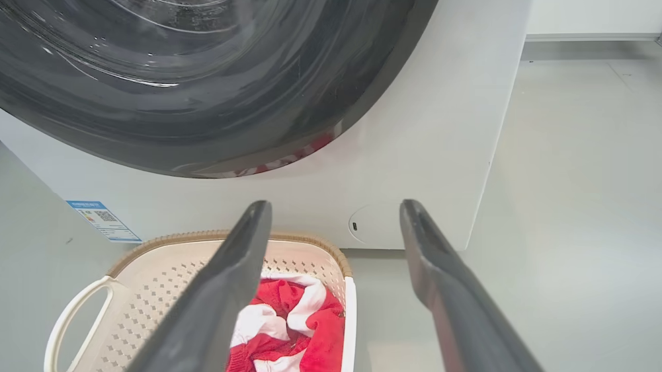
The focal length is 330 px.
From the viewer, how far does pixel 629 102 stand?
68.7 cm

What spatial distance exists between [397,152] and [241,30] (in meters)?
0.187

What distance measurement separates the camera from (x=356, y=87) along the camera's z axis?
0.895 feet

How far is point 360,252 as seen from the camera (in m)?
0.511

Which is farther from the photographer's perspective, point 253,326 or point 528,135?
point 528,135

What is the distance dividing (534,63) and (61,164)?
103.1cm

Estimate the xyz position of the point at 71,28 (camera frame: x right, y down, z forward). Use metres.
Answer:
(-0.249, -0.152, 0.325)

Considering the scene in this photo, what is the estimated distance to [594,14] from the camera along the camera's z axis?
2.400 feet

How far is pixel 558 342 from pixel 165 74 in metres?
0.534

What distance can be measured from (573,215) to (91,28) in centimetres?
68.2

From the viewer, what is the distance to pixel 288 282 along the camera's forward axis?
409 mm

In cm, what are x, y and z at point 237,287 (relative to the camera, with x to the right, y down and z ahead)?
(-2.3, 2.5, 8.1)

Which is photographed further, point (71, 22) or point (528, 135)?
point (528, 135)

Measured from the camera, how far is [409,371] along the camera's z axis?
37.9 centimetres

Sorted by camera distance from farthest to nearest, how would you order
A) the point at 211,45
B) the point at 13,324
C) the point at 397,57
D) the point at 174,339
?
1. the point at 13,324
2. the point at 211,45
3. the point at 397,57
4. the point at 174,339

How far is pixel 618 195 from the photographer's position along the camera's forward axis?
51.6 centimetres

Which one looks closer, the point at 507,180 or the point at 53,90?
the point at 53,90

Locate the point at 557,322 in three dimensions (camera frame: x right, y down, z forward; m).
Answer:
(0.294, 0.177, 0.392)

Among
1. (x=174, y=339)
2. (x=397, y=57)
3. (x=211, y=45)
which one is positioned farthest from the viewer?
(x=211, y=45)

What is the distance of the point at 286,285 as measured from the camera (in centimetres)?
40.1

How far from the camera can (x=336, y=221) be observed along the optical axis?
43.8cm

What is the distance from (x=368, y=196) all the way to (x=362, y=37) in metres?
0.197

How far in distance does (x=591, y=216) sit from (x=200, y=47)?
59.9 cm
